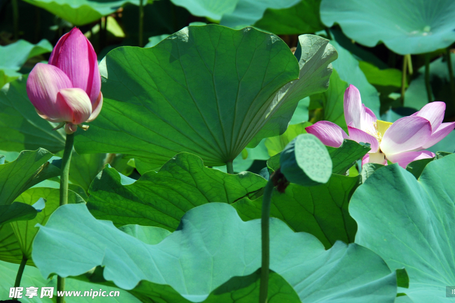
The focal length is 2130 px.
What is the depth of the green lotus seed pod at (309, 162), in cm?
286.4
